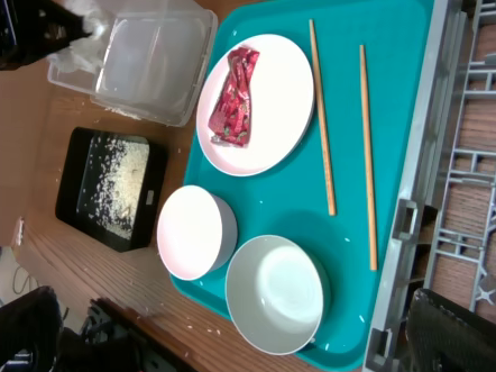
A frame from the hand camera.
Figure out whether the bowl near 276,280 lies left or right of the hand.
Right.
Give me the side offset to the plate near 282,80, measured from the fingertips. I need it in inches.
2.3 in to the right.
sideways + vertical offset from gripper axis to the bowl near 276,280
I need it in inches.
1.9 in to the right; 8.4 in down.
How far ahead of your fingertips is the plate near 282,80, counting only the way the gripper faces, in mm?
392 mm.
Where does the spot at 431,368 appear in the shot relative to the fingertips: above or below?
Below.
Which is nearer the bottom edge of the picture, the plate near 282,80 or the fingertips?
The fingertips.
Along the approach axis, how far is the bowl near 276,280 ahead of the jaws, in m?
0.259 m.
